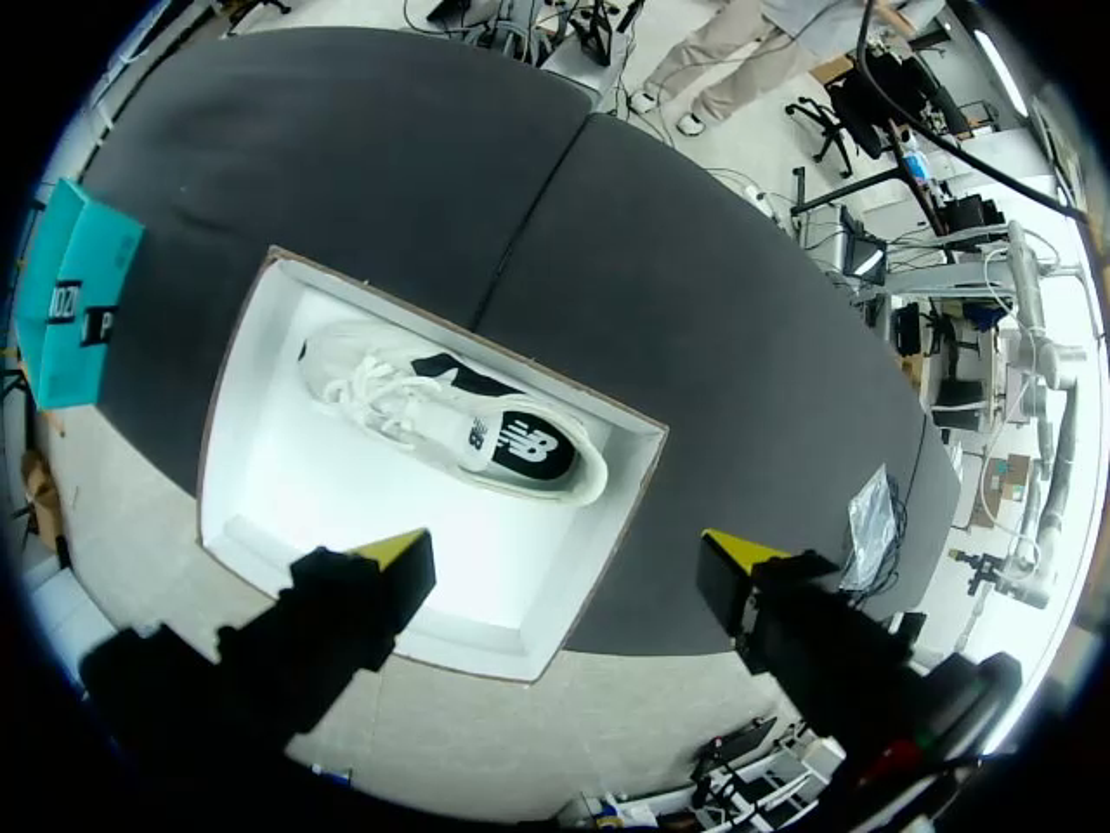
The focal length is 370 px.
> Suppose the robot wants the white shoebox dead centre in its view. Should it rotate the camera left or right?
Left.
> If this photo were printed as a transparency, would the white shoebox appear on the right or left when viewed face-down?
Right.
